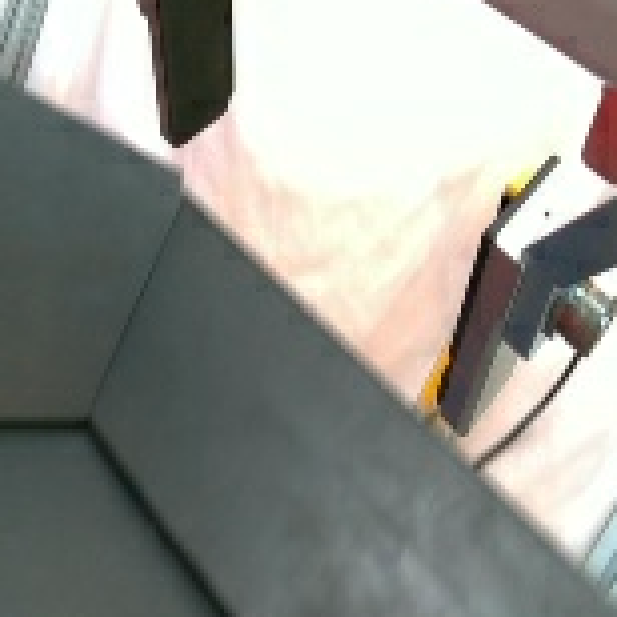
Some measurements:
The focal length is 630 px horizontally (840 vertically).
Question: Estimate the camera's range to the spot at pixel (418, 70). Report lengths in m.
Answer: 0.651 meters.

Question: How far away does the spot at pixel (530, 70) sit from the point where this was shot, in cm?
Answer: 60.5 centimeters.

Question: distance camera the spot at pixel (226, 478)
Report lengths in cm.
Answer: 49.3 centimeters.

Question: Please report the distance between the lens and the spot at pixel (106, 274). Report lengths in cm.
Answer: 55.4 centimeters.

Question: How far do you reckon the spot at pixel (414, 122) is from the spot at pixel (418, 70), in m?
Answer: 0.042 meters.

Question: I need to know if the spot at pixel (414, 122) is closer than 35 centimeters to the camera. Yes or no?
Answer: No.

